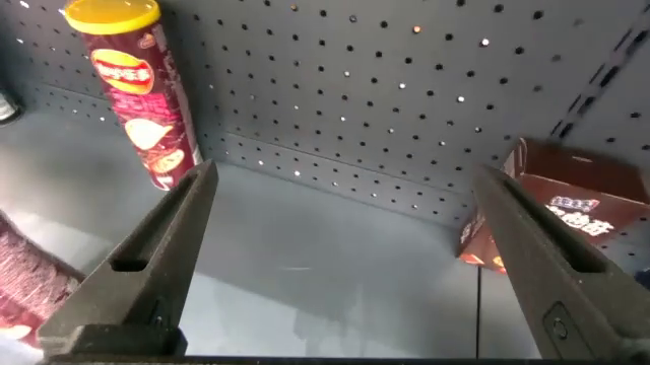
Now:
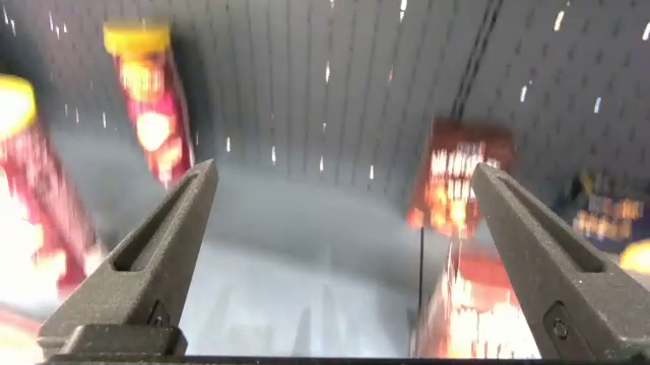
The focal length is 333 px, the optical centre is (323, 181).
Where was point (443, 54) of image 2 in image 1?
[557, 52]
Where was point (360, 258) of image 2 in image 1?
[400, 307]
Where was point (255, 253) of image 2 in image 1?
[270, 295]
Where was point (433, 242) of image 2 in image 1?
[493, 291]
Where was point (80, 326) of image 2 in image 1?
on the gripper
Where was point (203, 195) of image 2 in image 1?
on the gripper
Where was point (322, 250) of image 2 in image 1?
[353, 294]
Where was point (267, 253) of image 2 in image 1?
[285, 296]
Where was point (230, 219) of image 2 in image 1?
[241, 244]
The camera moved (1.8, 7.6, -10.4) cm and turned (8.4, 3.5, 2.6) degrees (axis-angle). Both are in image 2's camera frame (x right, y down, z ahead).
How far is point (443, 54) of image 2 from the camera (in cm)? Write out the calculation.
In image 1: (557, 52)
Lens distortion: small
Without the rotation = (557, 52) rotated by (-8.4, -3.5, -2.6) degrees = (514, 100)
Disparity in x = 514 − 443 = 71 px
Pixels from centre = 514 − 323 = 191 px
Depth = (focal length × move right − pixels from centre × move ahead) / disparity = (333 × 1.8 − 191 × (-10.4)) / 71 = (599.4 − (-1986.4)) / 71 = 2585.8 / 71 = 36.4 cm
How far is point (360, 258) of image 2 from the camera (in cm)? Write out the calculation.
In image 1: (400, 307)
Lens distortion: small
Without the rotation = (400, 307) rotated by (-8.4, -3.5, -2.6) degrees = (390, 361)
Disparity in y = 361 − 258 = 103 px
Pixels from centre = 361 − 181 = 180 px
Depth = (focal length × move down − pixels from centre × move ahead) / disparity = (333 × 7.6 − 180 × (-10.4)) / 103 = (2530.8 − (-1872)) / 103 = 4402.8 / 103 = 42.7 cm
